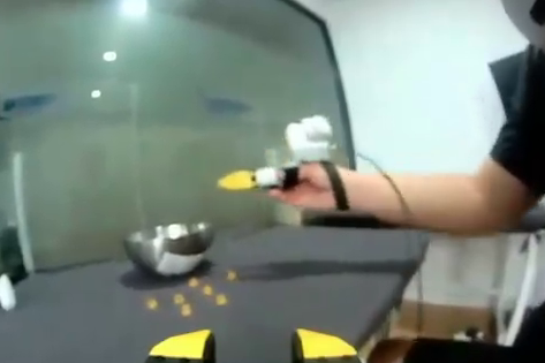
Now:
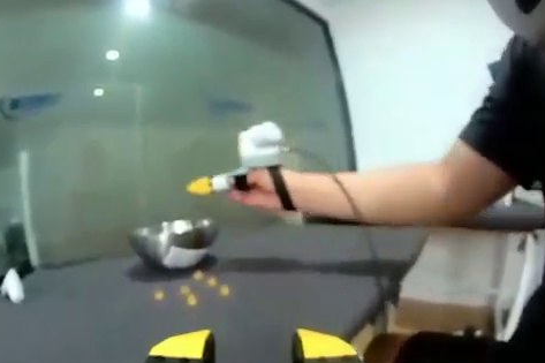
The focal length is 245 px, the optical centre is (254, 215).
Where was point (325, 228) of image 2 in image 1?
[326, 231]
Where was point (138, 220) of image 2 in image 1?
[137, 224]
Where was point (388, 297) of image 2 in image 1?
[393, 301]
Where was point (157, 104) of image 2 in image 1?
[154, 105]
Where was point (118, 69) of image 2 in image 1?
[115, 70]
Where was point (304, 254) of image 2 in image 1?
[305, 257]
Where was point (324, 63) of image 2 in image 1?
[323, 64]
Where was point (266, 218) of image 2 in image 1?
[265, 222]
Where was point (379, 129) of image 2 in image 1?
[380, 129]
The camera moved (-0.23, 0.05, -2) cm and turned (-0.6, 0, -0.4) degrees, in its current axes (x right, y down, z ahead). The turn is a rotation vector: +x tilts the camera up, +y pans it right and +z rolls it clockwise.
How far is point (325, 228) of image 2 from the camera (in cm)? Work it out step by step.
In image 1: (326, 231)
Lens distortion: small
With the camera's turn undone = (326, 231) rotated by (0.6, 0, 0.4) degrees = (326, 229)
Disparity in x = 326 - 325 = 1 px, too small to triangulate
Estimated depth ≈ 78.7 cm
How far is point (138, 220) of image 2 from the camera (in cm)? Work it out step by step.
In image 1: (137, 224)
Lens distortion: too large to triangulate
Estimated depth ≈ 76.9 cm
